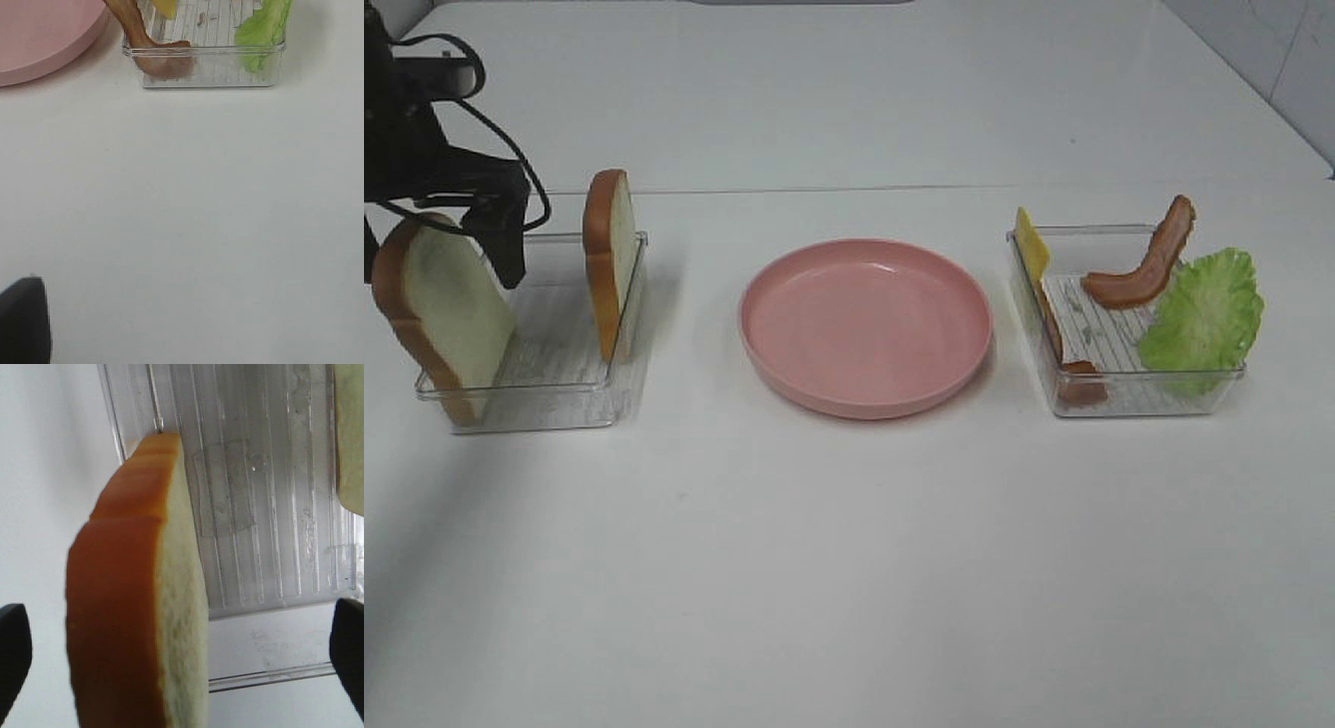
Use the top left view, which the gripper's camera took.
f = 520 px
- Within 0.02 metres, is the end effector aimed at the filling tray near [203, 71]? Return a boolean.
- true
